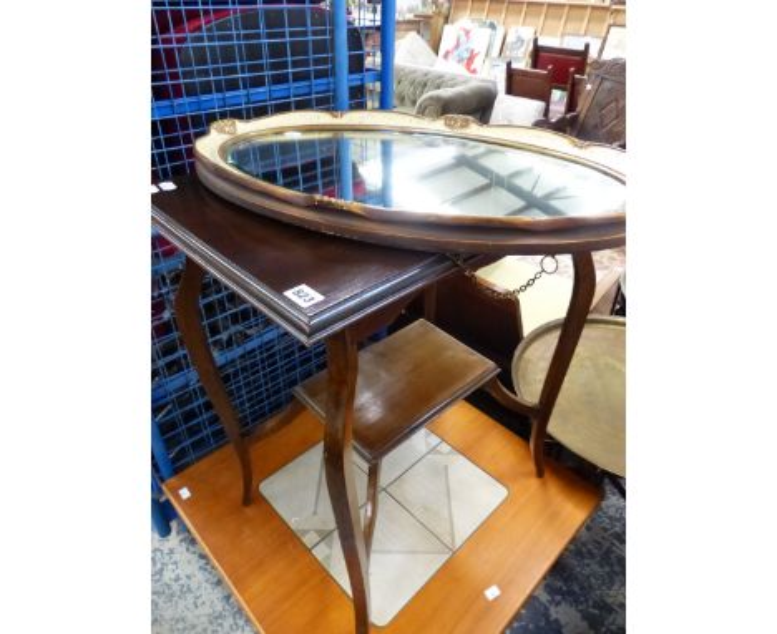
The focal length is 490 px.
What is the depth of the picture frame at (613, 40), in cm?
368.2
